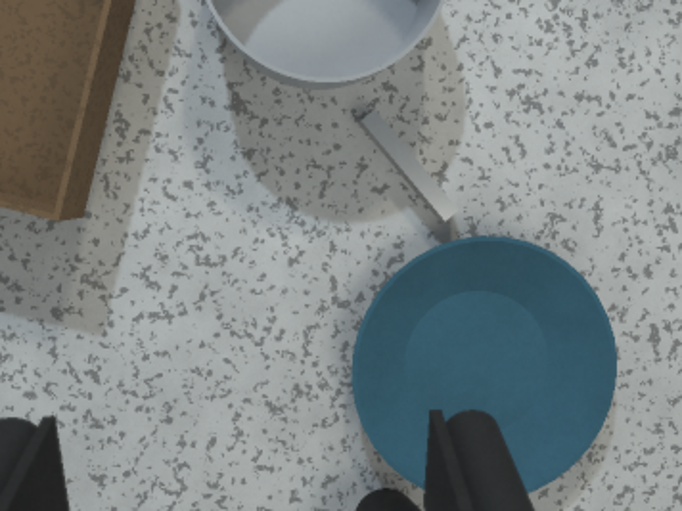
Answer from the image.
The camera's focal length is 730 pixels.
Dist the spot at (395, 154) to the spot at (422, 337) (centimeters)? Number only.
11.4

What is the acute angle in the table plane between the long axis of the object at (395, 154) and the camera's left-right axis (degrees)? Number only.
50

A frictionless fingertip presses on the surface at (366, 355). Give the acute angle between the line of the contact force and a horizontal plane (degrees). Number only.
59

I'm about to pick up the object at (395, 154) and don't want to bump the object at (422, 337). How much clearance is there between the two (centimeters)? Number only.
1.3

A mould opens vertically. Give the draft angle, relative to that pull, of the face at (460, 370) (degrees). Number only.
90

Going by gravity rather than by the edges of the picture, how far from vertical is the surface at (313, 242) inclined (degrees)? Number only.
90

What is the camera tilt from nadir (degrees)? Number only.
8

